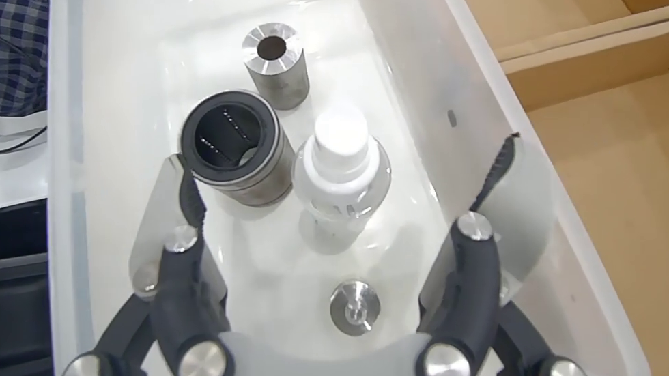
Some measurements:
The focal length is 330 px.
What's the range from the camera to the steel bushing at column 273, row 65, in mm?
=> 193 millimetres
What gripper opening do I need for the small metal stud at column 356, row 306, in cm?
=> 2.4 centimetres
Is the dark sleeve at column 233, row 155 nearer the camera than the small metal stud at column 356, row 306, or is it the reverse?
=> The small metal stud
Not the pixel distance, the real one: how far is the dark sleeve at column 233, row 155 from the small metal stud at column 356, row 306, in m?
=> 0.119 metres
